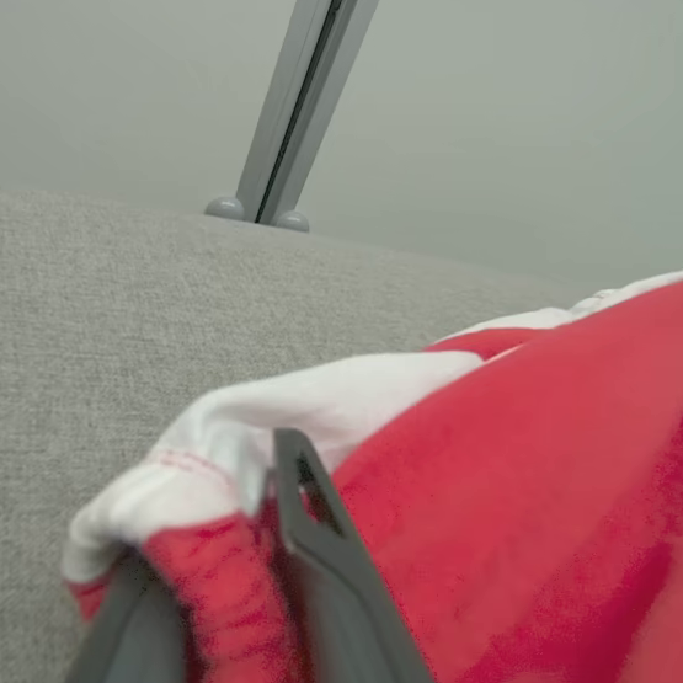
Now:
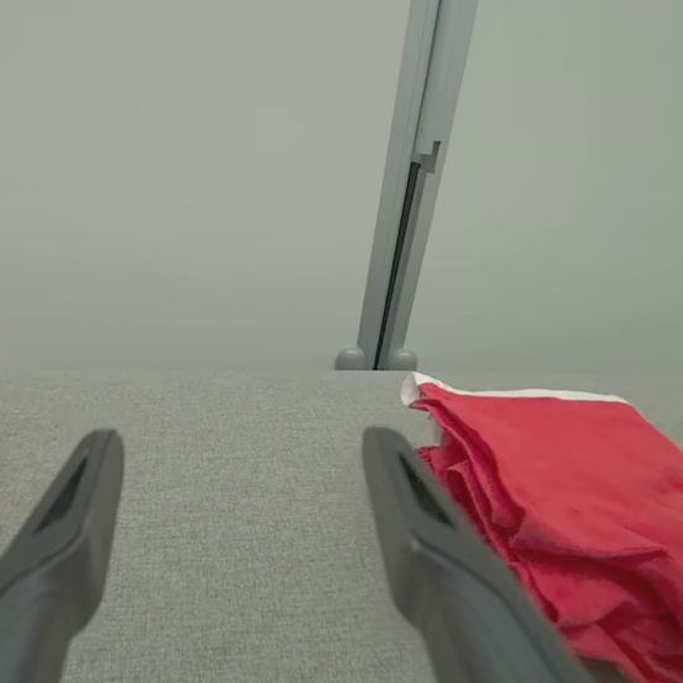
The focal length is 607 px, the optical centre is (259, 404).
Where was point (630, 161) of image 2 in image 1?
[618, 14]
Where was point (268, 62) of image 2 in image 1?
out of view
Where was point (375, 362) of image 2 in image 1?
[254, 223]
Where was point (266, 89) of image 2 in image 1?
out of view
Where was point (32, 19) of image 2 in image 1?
out of view
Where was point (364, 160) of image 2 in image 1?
out of view
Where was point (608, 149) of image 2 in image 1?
out of view
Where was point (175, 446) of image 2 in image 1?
out of view
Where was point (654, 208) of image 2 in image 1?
[621, 86]
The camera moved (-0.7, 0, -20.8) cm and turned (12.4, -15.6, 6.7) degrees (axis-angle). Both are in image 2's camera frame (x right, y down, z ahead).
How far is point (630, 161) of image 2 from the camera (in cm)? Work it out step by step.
In image 1: (618, 14)
Lens distortion: too large to triangulate
Depth ≈ 72.8 cm
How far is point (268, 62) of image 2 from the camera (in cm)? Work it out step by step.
In image 1: out of view, so can't triangulate
Depth ≈ 64.5 cm
